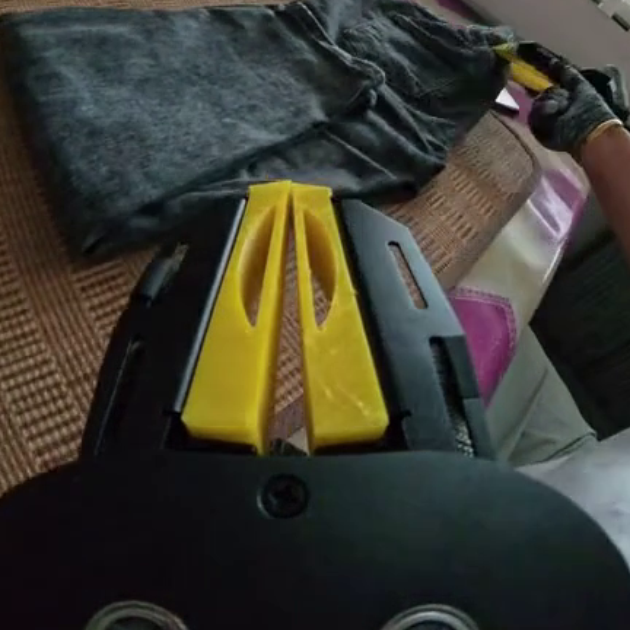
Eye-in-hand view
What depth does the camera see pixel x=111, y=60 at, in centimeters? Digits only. 26.5
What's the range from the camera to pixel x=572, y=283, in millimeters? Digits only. 1234
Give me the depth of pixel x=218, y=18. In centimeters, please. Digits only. 34.7
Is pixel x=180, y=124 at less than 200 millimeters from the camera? no
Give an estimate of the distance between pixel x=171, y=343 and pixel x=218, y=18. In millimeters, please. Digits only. 420
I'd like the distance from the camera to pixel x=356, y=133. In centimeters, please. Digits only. 37.3
